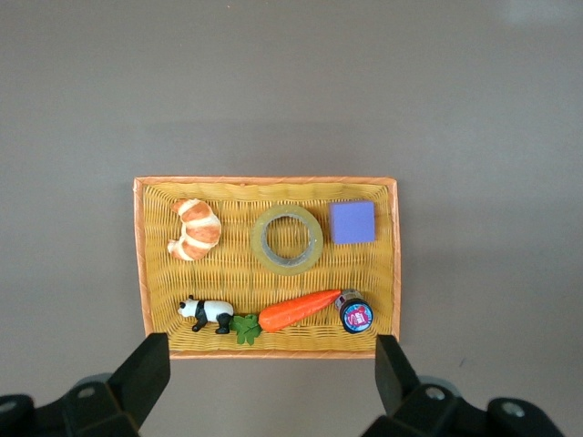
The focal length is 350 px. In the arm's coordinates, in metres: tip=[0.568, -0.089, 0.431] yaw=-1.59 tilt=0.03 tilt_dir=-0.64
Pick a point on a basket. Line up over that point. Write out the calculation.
Basket: at (230, 275)
Where the gripper would land: (283, 243)
Gap right in the image ≈ -0.092 m
Gap up in the image ≈ -0.053 m
Image right, in the arm's axes = (cos(yaw), sin(yaw)) = (cos(-1.59), sin(-1.59)) = (-0.019, -1.000)
Image up, in the arm's axes = (-sin(yaw), cos(yaw)) = (1.000, -0.019)
Move = gap right × image right + gap up × image up = -0.092 × (-0.019, -1.000) + (-0.053) × (1.000, -0.019) = (-0.051, 0.093) m
Goal = tip + move = (0.568, -0.089) + (-0.051, 0.093) = (0.517, 0.004) m
Distance to move = √((-0.051)² + 0.093²) = 0.106 m
Lined up to begin with (within 0.02 m)? 0.106 ≥ 0.02, so no
